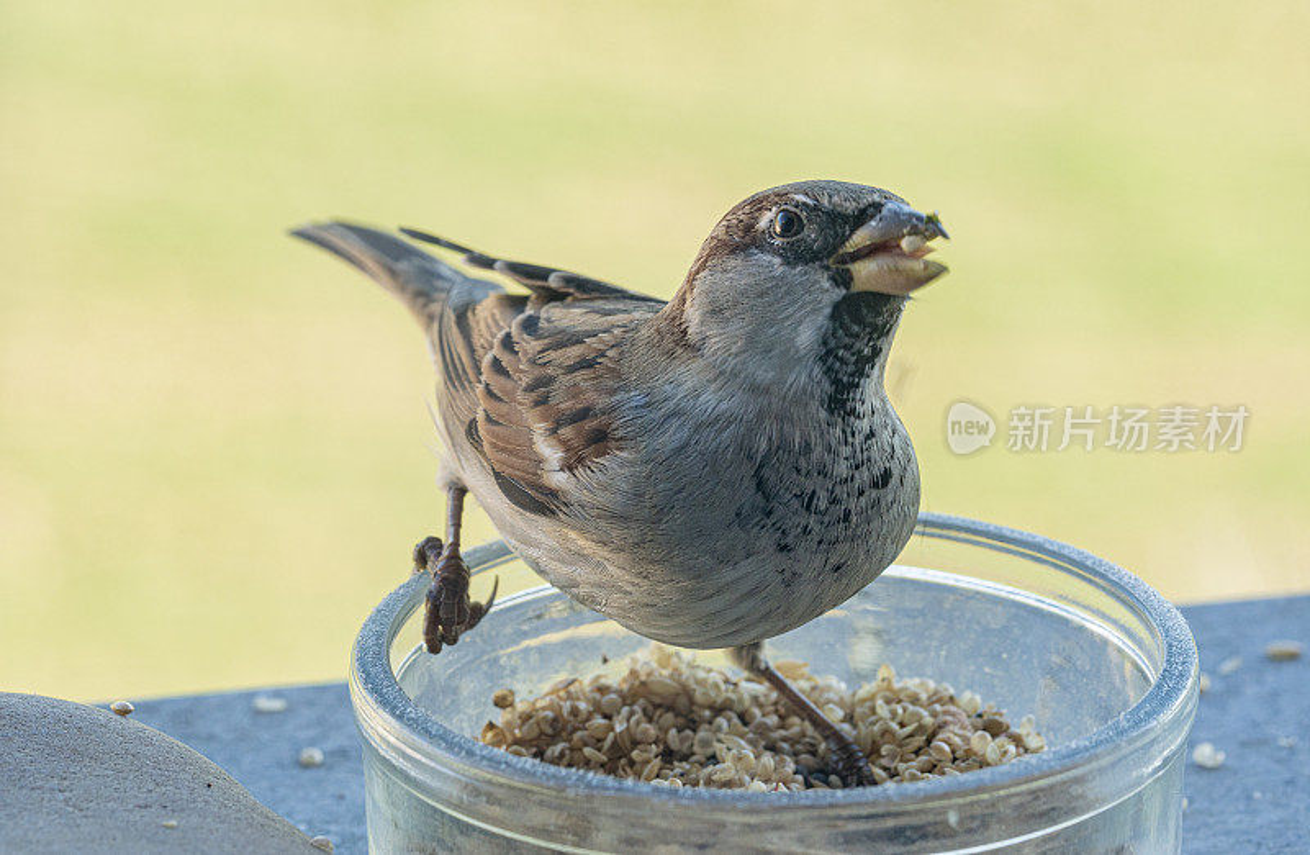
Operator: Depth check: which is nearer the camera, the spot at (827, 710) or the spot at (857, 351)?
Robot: spot at (857, 351)
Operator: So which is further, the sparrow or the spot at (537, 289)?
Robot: spot at (537, 289)
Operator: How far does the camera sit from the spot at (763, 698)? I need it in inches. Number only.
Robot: 14.5
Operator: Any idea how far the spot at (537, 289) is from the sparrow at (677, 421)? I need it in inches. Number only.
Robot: 2.3
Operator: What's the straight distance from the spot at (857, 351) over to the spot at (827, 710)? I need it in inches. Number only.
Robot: 3.1
